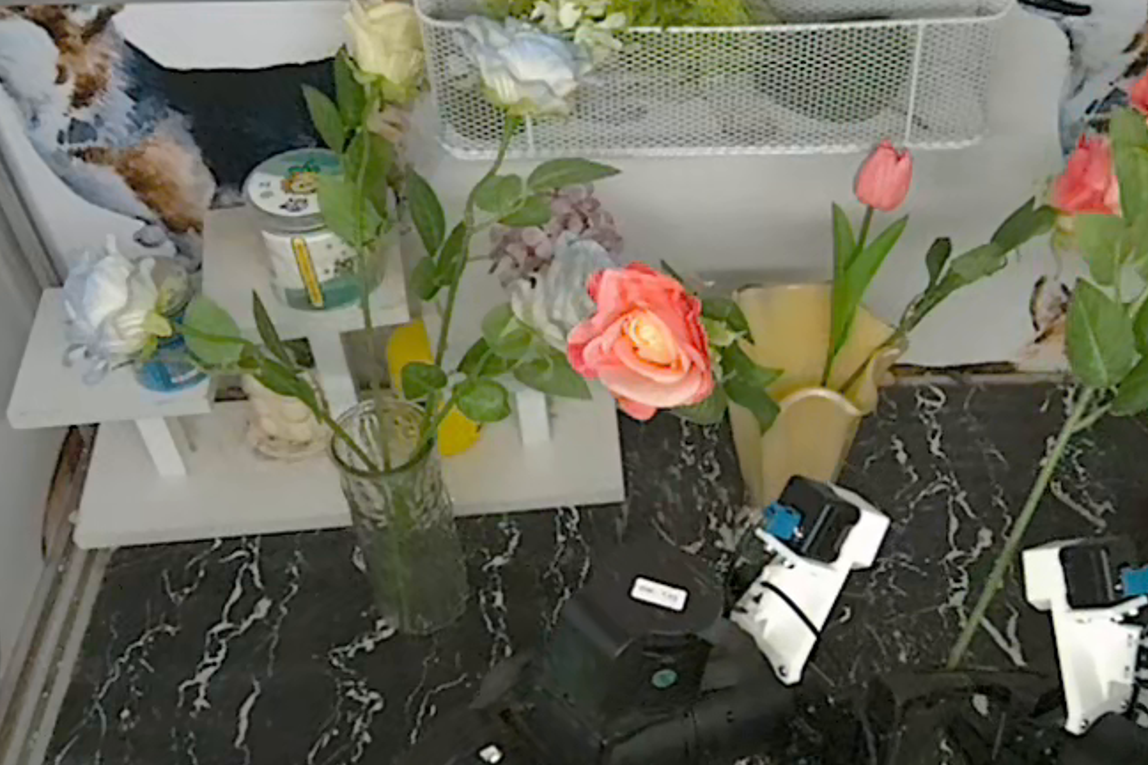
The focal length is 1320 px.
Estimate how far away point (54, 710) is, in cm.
103.9
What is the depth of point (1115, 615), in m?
0.636
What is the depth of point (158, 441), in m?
1.128
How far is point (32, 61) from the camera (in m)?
1.009
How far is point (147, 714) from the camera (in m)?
1.027
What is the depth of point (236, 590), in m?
1.104
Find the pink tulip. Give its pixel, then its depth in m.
(881, 177), 0.905 m
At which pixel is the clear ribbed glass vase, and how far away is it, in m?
(417, 569), 1.011 m
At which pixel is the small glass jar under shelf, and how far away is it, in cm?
(275, 429), 118.0 cm
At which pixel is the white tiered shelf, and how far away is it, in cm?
(305, 372), 109.7 cm
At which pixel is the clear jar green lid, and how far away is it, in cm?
(303, 257), 93.4 cm
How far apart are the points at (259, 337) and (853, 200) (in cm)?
41.7
